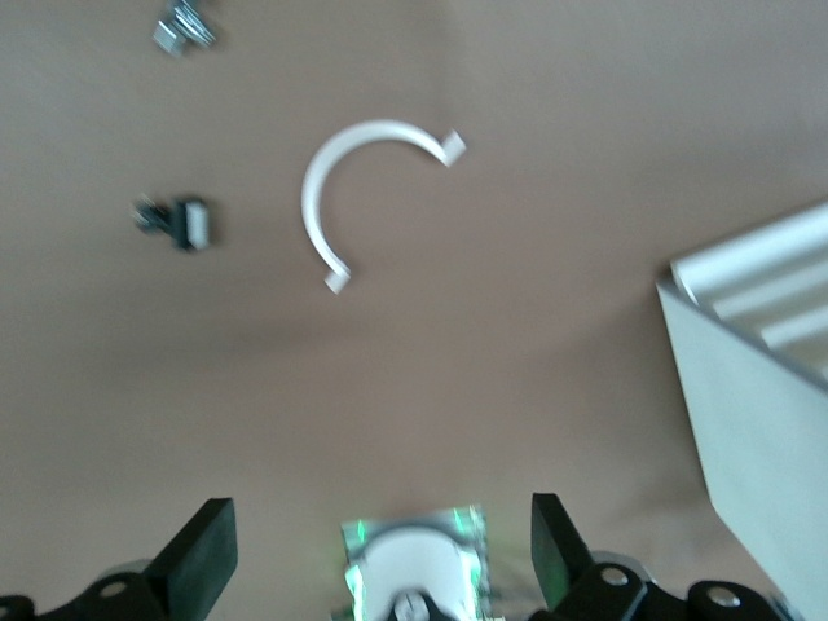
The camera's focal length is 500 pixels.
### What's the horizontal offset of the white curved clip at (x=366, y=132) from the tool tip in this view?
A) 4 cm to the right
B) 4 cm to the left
B

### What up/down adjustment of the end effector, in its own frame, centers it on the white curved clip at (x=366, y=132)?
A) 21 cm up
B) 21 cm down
A

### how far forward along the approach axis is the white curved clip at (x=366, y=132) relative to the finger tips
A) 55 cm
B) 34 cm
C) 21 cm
B

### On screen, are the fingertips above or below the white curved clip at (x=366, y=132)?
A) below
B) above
A

